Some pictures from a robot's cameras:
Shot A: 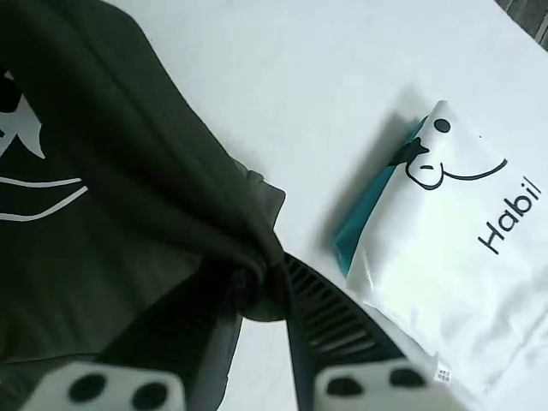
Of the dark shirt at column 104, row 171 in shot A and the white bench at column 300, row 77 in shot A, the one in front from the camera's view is the dark shirt.
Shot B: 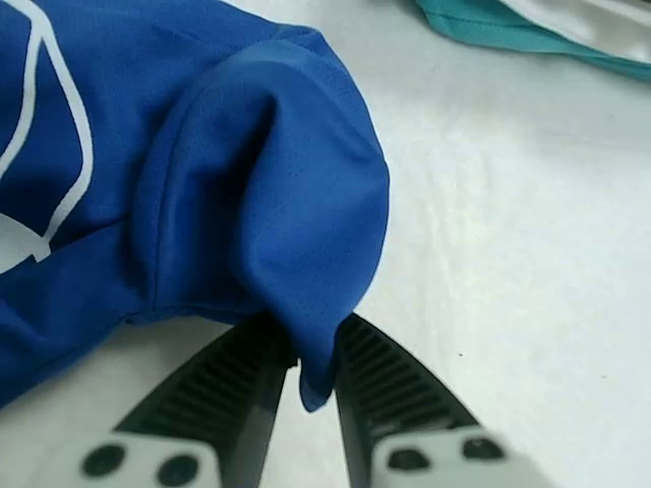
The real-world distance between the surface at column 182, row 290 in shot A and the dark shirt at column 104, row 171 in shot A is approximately 3.0 inches.
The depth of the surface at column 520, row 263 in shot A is 10.8 inches.
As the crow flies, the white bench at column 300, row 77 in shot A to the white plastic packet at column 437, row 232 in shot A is 5.6 inches.
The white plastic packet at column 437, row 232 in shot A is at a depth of 10.1 inches.
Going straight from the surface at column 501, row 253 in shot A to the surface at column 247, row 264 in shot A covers 8.6 inches.
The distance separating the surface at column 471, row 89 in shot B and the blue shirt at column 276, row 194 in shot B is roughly 4.2 inches.
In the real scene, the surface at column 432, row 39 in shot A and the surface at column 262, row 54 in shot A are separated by 5.5 inches, point to point.
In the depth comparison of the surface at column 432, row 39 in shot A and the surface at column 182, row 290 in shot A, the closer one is the surface at column 182, row 290 in shot A.
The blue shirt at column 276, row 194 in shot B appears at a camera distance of 4.4 inches.
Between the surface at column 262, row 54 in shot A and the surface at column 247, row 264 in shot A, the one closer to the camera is the surface at column 247, row 264 in shot A.
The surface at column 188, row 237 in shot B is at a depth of 4.8 inches.
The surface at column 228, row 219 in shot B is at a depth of 4.8 inches.
